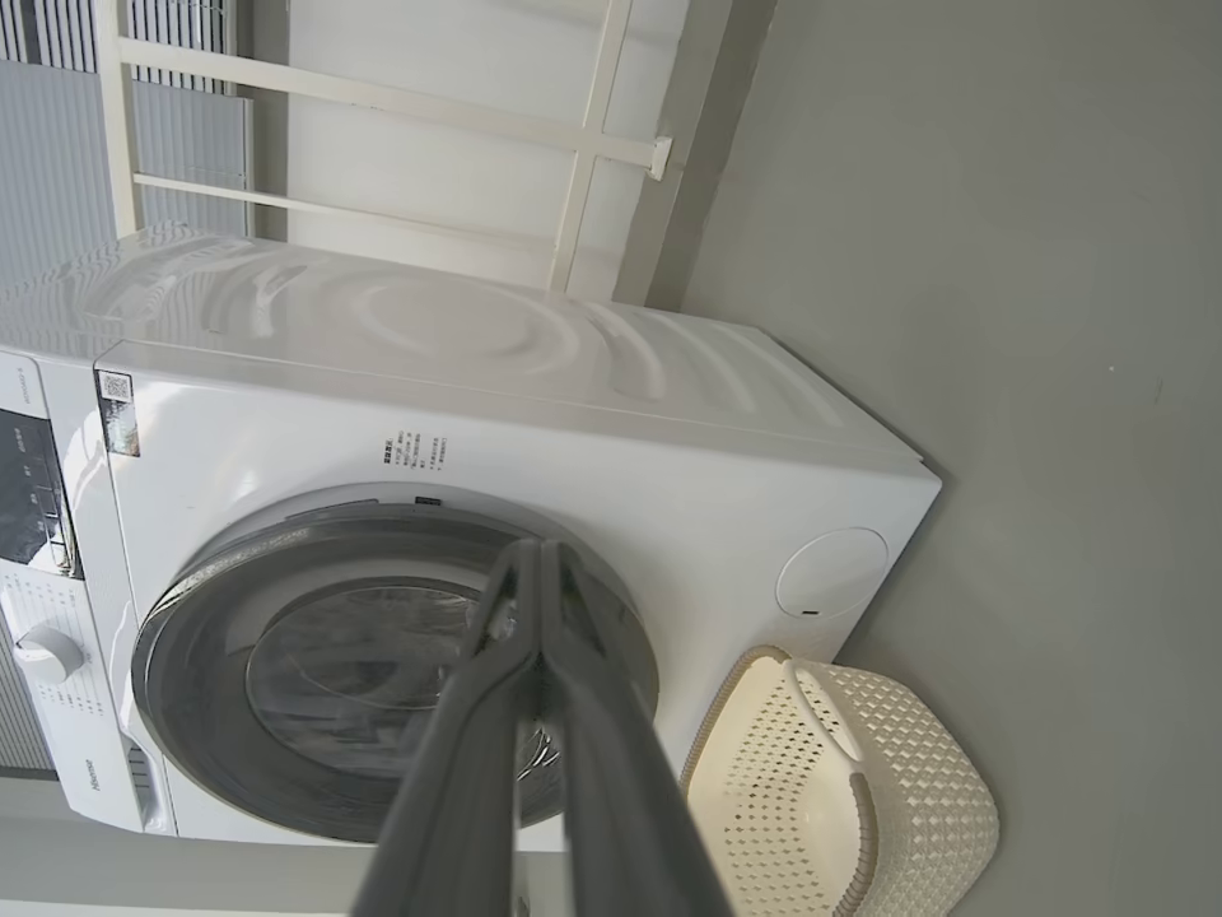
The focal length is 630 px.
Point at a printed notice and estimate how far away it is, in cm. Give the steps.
Pixel: (415, 450)
Endpoints: (383, 446), (446, 454)
Span in the image = sqrt((446 - 383)^2 + (454 - 446)^2) = 64 px
Physical span ≈ 4.7 cm
Distance from the camera = focal length * physical span / span in the image = 630 * 4.7 / 64 = 46.3 cm
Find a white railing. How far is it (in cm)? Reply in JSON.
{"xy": [121, 52], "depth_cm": 95.6}
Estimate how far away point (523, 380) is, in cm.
52.2
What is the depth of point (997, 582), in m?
0.49
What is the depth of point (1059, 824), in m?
0.41
